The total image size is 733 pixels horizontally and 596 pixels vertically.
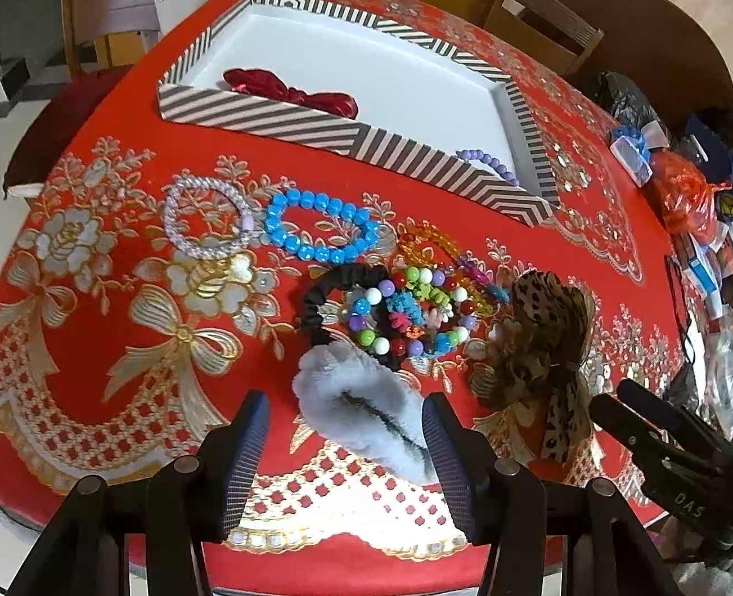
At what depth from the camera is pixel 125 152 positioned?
0.611 ft

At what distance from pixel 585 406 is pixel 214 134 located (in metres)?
0.34

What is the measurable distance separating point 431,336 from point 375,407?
0.271ft

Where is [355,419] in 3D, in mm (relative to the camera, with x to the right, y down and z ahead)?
(-4, 48, 133)

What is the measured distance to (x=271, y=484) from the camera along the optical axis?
15.2 cm

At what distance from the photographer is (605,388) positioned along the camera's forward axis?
26.3 centimetres

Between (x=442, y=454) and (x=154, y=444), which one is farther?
(x=154, y=444)

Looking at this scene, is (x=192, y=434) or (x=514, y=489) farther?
(x=192, y=434)

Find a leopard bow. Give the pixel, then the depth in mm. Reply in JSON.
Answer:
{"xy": [545, 343], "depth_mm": 227}

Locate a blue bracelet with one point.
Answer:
[321,230]

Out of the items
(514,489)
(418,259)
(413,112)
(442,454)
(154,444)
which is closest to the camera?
(514,489)

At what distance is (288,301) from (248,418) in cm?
10.1

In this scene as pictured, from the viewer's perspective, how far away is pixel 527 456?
0.21 m

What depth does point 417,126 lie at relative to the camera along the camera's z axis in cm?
28.5

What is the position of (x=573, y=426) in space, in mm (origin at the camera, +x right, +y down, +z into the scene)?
(154, 91, 210)

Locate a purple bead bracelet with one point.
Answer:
(490,161)

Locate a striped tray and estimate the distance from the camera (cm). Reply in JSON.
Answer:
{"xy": [342, 140], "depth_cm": 22.6}

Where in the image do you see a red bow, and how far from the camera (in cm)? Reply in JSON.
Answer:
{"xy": [292, 93], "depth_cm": 22.2}

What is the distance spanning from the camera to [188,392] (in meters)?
0.15

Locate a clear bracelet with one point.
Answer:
(205, 219)

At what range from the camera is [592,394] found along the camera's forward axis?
0.25m

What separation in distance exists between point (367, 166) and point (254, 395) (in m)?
0.20

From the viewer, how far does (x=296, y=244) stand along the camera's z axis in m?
0.20
